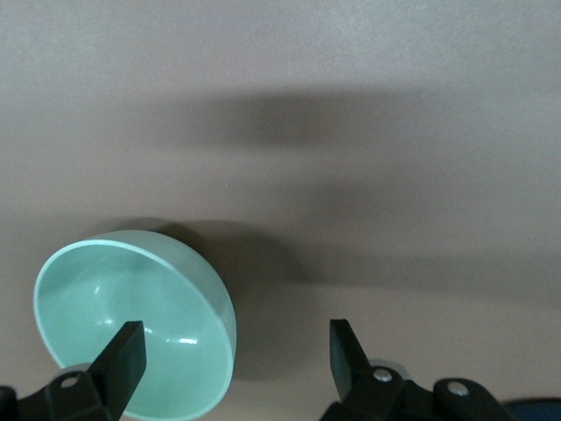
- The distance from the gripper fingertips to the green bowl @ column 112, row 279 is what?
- My estimate: 14 centimetres.
